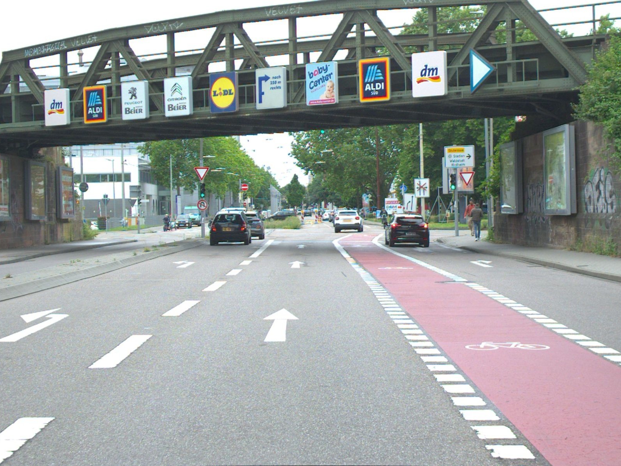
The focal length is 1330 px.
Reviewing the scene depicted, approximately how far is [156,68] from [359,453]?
4530cm

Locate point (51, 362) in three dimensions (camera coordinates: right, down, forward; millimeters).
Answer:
(-2524, 1257, 12978)

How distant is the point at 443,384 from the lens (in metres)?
11.4

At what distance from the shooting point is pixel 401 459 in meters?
8.08

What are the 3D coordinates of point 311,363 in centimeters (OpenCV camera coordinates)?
(1, 127, 1300)

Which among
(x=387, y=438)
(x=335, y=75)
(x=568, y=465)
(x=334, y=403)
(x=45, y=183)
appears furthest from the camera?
(x=45, y=183)

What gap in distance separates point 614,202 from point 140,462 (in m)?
31.7

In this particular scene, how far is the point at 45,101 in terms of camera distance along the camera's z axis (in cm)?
5698

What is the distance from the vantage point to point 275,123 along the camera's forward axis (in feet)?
185

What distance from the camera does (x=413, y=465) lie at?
788 cm

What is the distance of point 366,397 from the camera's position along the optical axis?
418 inches

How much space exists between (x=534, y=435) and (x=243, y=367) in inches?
170

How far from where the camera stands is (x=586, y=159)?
41.2 meters

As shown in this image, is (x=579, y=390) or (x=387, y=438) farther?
(x=579, y=390)

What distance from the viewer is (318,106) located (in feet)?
157

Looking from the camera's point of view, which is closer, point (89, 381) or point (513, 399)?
point (513, 399)

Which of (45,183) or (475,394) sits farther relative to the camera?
(45,183)

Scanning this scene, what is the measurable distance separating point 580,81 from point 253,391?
3278 cm

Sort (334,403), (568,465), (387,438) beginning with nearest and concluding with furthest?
1. (568,465)
2. (387,438)
3. (334,403)

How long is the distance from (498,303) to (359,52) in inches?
1491

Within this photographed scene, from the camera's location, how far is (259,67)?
4959cm

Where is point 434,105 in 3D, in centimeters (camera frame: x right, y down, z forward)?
(467, -478, 4998)

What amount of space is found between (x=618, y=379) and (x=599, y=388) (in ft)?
2.18
